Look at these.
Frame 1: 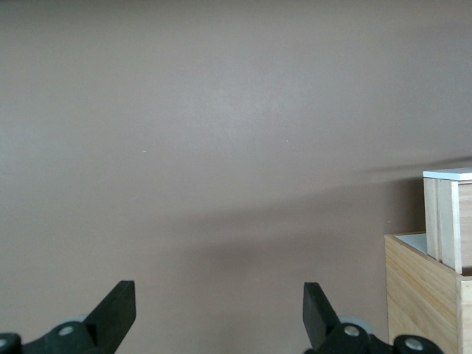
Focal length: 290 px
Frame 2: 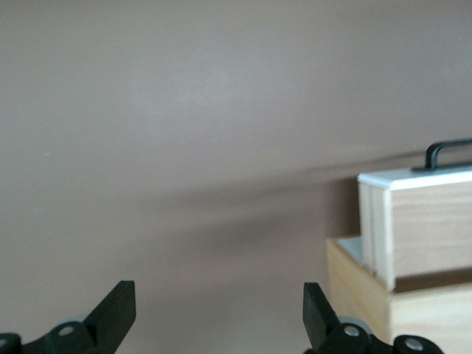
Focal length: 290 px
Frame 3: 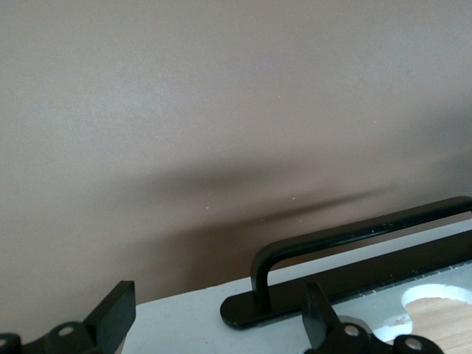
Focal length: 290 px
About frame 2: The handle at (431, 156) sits 36.4 centimeters from the camera.
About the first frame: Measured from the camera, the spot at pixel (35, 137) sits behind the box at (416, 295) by 8.3 centimeters.
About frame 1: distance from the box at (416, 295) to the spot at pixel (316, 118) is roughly 34.8 centimeters
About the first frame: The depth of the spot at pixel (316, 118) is 53.8 centimeters.
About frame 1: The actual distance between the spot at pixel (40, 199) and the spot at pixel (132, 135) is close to 23.0 centimeters.
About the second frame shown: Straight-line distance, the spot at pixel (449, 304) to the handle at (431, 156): 17.8 centimeters.
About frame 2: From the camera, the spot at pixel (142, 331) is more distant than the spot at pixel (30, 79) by 8.5 centimeters.
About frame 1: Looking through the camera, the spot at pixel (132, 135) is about 54.8 centimeters away.
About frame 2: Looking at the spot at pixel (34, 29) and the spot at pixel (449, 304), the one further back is the spot at pixel (34, 29).
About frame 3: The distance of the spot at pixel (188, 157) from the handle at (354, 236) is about 17.1 centimeters.
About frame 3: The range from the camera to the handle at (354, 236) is 18.2 centimeters.
